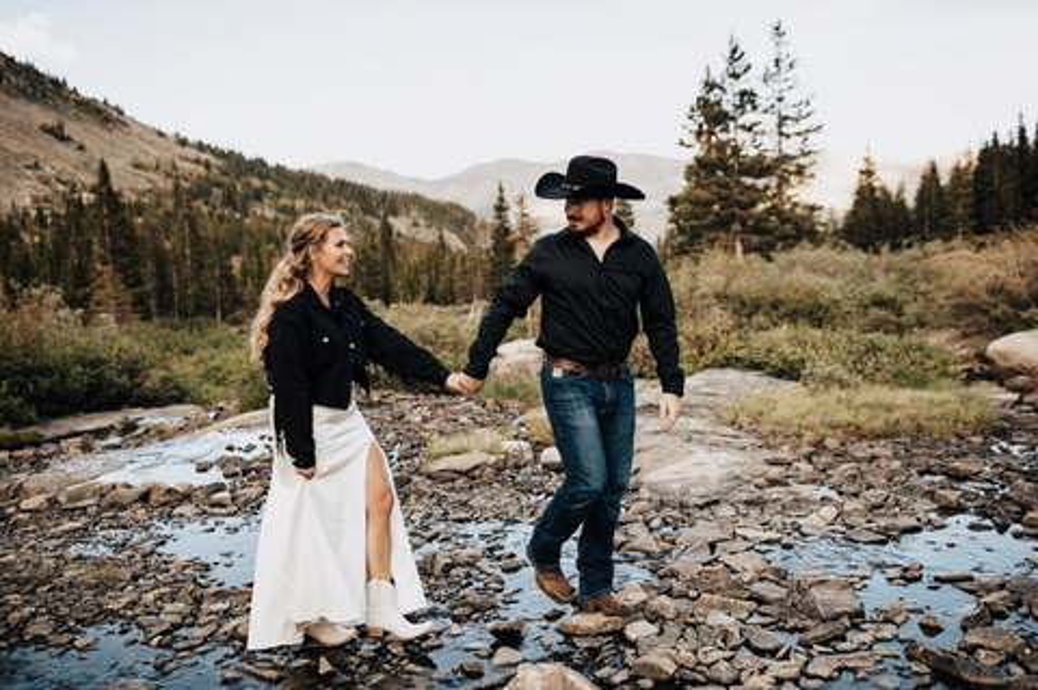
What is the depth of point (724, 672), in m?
3.35
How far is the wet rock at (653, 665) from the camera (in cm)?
342.0
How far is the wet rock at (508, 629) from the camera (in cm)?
394.1
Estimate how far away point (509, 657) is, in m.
3.62
